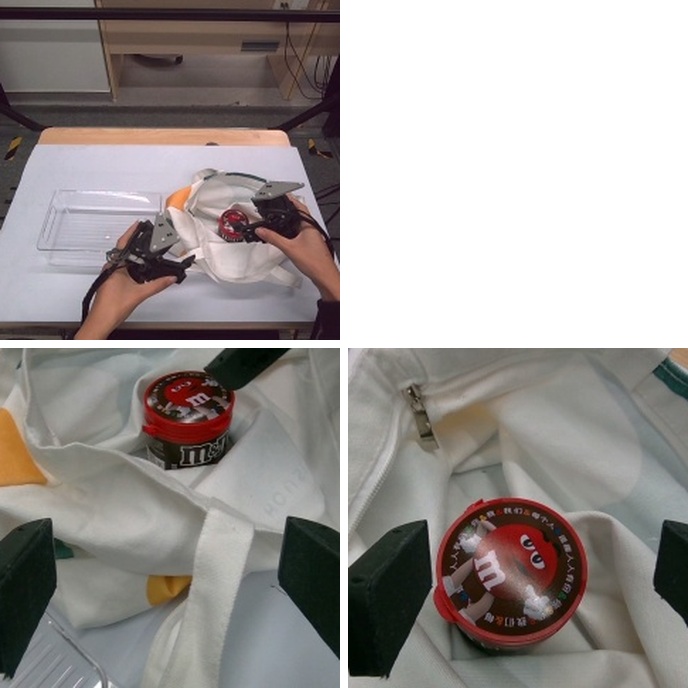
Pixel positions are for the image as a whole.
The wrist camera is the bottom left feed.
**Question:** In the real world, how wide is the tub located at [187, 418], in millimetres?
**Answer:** 59 mm

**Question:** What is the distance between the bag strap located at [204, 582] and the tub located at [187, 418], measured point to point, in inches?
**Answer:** 4.5 in

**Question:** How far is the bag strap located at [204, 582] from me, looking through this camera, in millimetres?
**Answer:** 137 mm

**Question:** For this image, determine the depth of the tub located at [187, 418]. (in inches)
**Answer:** 7.9 in

